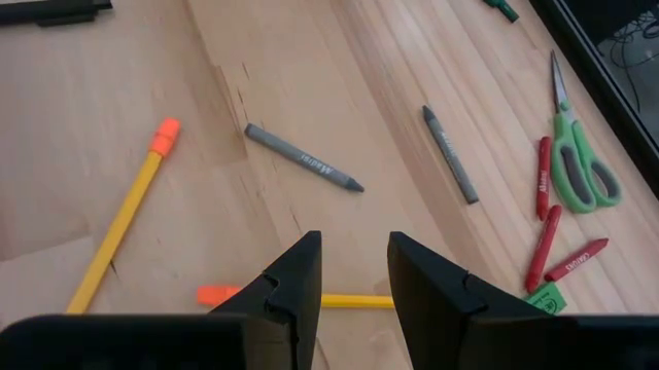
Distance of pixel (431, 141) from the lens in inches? 10.6
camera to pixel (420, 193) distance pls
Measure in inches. 9.8
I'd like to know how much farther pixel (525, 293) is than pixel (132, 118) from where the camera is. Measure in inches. 1.9
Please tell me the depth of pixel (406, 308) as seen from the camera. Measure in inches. 3.5
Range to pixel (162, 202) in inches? 7.5
